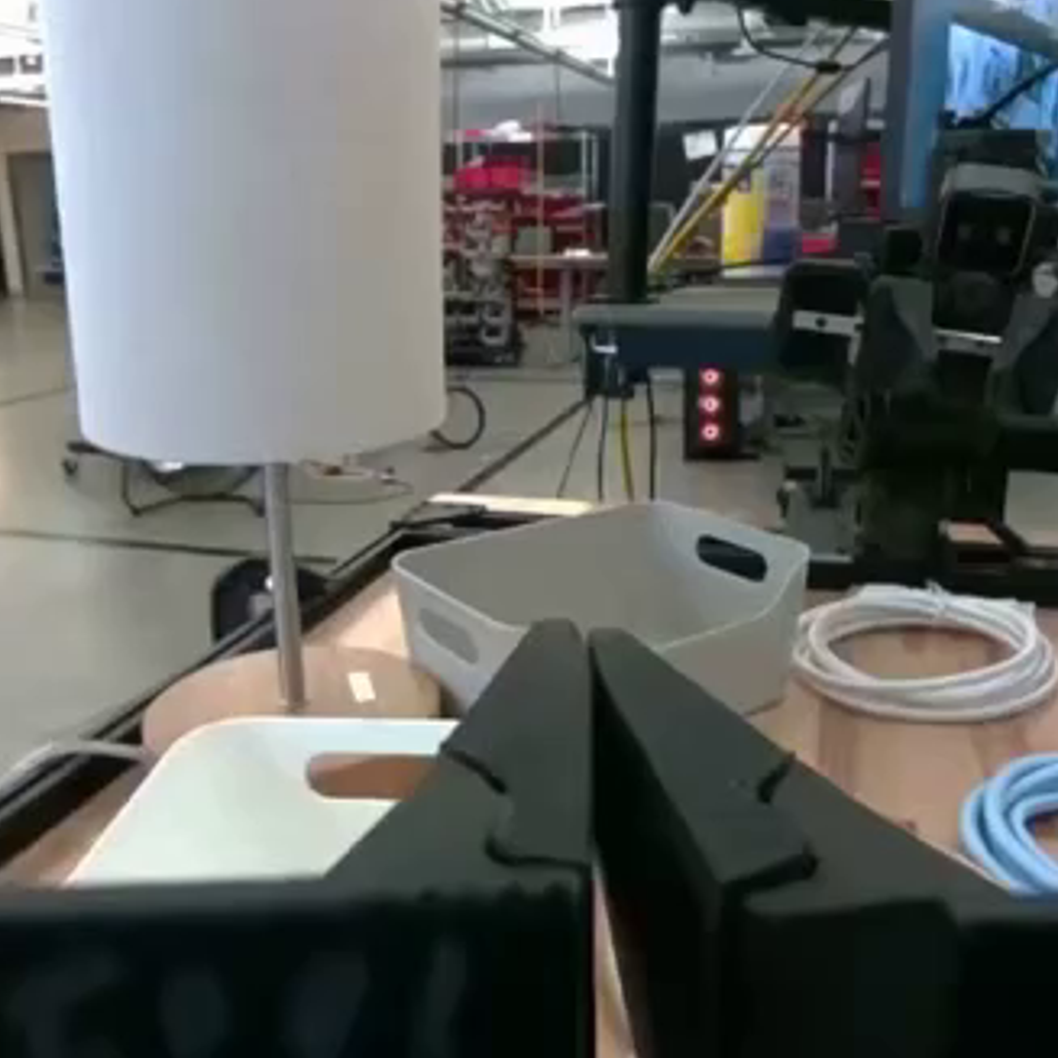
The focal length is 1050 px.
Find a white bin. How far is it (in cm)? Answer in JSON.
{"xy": [603, 571], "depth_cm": 58.2}
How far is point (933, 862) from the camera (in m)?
0.060
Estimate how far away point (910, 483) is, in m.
0.679
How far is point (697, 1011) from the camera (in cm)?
6.9
